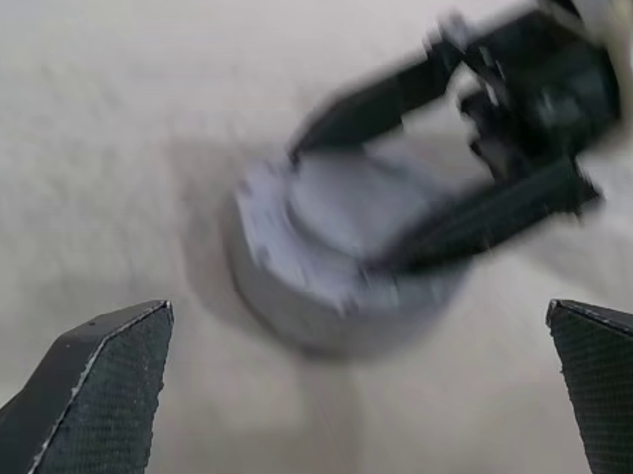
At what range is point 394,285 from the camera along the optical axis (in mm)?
187

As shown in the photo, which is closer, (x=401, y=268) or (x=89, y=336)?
(x=89, y=336)

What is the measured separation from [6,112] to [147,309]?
207 millimetres

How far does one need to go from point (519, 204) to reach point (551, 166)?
1.9cm

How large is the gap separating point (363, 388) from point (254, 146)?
13.6 centimetres

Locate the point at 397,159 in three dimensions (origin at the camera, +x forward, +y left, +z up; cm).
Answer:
(23.5, -3.3, 3.2)

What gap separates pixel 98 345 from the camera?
0.246 ft

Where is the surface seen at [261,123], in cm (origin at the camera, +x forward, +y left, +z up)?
(29.1, 2.9, 5.7)

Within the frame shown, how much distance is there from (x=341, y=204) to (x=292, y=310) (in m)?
0.044

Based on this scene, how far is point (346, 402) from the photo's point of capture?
0.191 m

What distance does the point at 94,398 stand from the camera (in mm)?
70

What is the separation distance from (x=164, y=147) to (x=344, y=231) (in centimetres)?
11.0

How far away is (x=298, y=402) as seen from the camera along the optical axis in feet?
0.613

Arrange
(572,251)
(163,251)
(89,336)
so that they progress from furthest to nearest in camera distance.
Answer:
(572,251) > (163,251) > (89,336)

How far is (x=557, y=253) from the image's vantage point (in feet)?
0.903

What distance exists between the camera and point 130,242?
8.60 inches

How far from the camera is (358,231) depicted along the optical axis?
0.198m

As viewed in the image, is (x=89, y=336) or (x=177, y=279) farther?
(x=177, y=279)

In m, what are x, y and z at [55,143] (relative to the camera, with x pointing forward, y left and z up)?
(0.247, 0.115, 0.041)

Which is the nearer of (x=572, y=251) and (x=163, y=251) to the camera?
(x=163, y=251)

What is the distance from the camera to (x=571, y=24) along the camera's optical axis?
0.190 m

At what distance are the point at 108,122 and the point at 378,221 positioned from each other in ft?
0.467

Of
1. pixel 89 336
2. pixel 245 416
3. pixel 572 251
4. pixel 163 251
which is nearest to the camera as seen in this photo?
pixel 89 336
